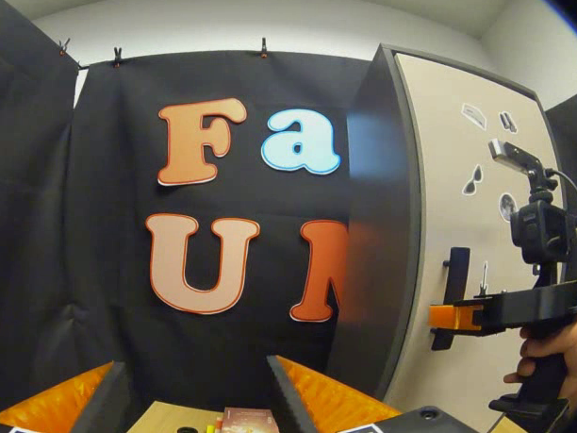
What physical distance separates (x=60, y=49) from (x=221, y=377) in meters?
1.308

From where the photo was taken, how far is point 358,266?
62.1 cm

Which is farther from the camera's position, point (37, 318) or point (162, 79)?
point (162, 79)

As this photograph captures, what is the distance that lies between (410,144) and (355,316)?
37.8 centimetres

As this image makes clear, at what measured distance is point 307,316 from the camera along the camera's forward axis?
789 millimetres

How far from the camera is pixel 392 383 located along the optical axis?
35.7 cm

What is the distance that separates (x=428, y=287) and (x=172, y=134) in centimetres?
81.5

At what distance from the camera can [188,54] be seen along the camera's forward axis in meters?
0.912

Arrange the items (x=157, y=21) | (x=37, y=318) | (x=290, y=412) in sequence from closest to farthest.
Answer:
(x=290, y=412) → (x=37, y=318) → (x=157, y=21)

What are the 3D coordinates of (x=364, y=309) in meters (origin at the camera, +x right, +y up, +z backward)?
(0.153, -0.193, -0.537)

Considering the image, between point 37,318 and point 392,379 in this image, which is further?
point 37,318

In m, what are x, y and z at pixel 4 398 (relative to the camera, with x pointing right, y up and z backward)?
(-0.651, -0.540, -0.356)

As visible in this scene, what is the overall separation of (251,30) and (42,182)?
1.229 metres

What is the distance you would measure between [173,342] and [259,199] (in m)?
0.543

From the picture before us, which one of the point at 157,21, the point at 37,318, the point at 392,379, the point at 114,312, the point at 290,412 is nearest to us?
the point at 290,412

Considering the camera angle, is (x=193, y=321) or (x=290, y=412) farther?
(x=193, y=321)

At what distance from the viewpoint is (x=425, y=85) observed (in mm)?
402

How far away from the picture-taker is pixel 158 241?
0.791 metres

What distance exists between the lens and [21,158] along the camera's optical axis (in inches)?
20.80

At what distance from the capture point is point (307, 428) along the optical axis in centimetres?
8.2

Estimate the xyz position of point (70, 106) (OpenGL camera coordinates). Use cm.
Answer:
(-66.5, 42.6, -72.0)

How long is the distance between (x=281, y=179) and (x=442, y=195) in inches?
20.71

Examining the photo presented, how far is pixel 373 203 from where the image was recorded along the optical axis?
0.559 meters
